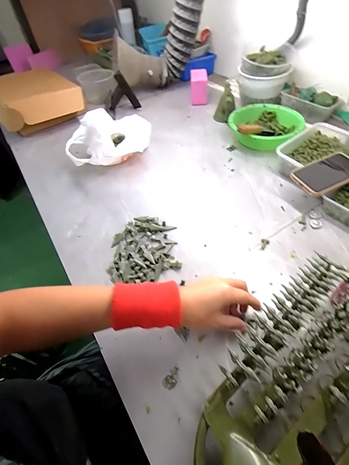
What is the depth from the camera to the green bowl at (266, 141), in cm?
71.3
